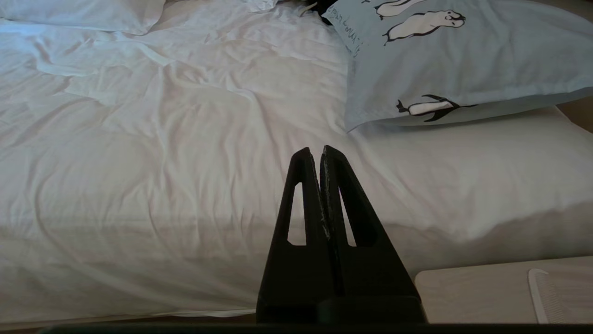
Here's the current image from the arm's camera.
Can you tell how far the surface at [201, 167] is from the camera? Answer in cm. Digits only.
43.4
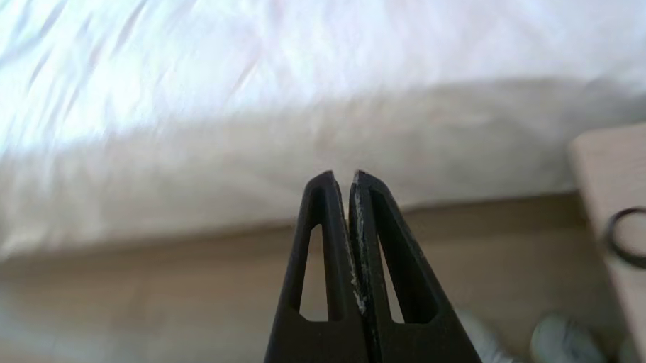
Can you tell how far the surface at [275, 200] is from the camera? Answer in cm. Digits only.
70.0
